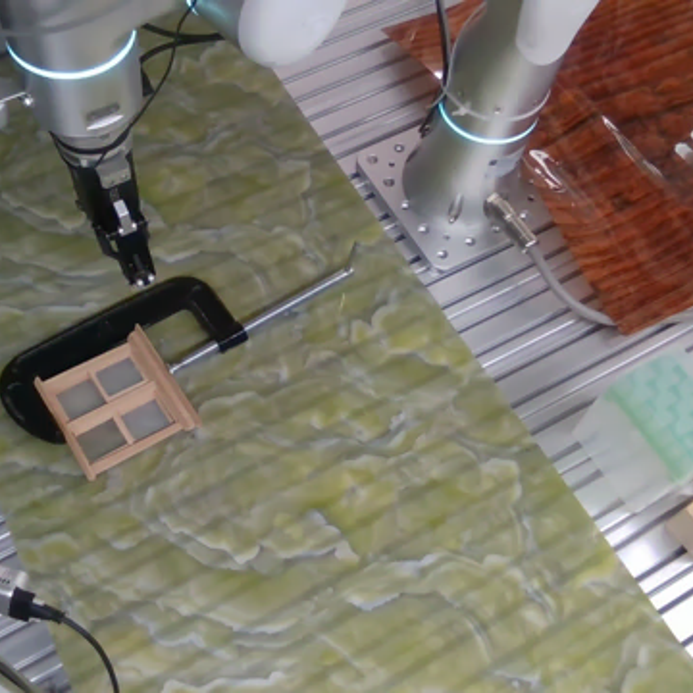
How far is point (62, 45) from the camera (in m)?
0.650
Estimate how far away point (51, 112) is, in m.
0.720
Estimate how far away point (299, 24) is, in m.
0.632
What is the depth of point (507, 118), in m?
1.047
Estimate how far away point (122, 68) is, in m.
0.701
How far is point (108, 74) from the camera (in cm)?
69.5
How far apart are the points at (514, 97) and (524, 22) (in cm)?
11.8
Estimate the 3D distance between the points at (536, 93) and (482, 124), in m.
0.071
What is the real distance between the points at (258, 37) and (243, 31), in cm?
1.2
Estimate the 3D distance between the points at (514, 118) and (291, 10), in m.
0.514
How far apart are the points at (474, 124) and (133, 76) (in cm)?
49.8
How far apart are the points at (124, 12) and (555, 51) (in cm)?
52.3
